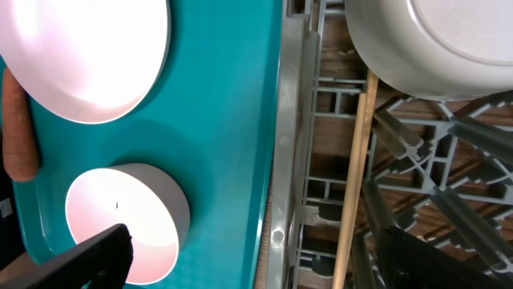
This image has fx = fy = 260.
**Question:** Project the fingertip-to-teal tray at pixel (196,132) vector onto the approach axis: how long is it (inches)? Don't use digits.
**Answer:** Six inches.

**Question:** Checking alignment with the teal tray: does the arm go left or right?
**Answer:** Left.

